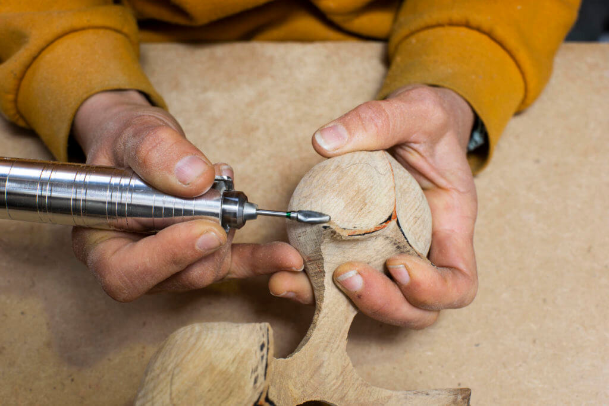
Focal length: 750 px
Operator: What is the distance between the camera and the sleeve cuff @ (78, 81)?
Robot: Estimated at 52 cm.
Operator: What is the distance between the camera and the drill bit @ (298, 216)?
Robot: Estimated at 40 cm.
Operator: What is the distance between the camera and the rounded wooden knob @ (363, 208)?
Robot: Estimated at 41 cm.
